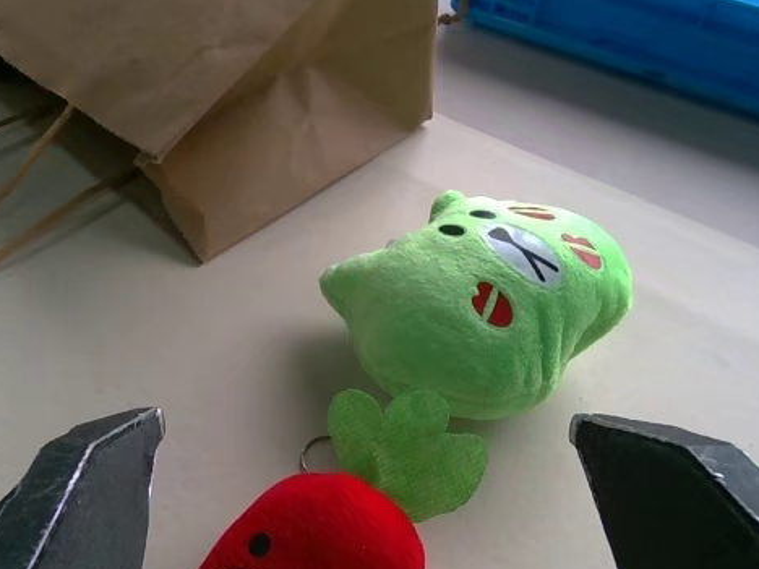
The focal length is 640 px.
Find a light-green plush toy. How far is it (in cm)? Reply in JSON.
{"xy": [474, 310], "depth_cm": 18.6}
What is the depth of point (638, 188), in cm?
29.7
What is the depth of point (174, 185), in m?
0.25
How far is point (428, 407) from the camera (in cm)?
18.4
